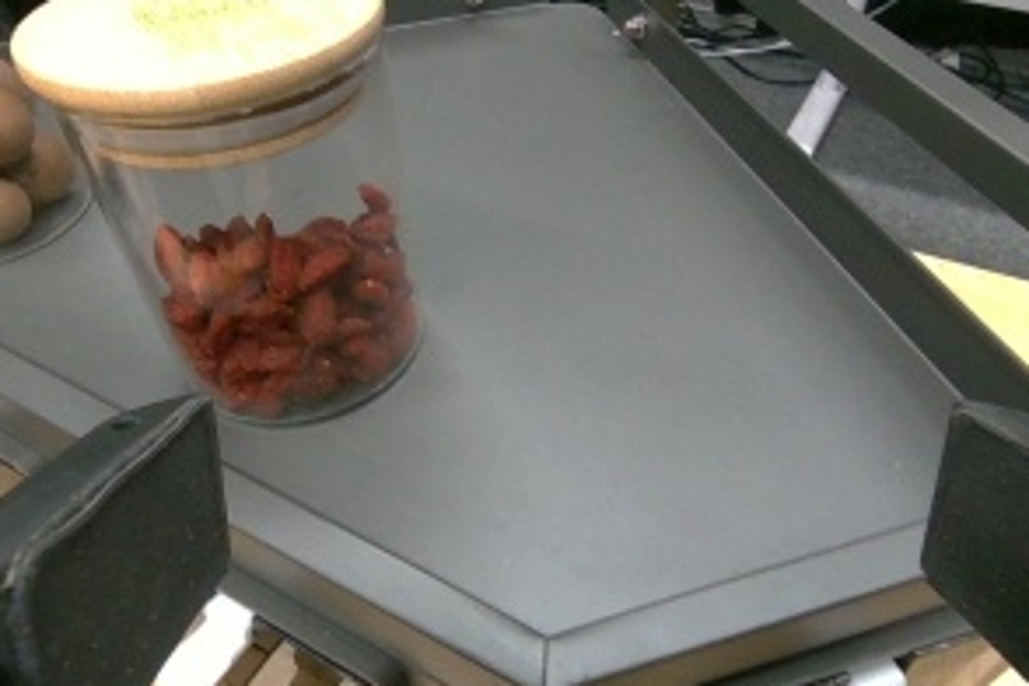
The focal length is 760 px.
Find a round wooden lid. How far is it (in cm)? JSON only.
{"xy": [190, 40], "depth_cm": 13.1}
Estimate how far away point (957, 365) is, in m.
0.184
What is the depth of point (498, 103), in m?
0.288
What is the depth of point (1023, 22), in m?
1.769
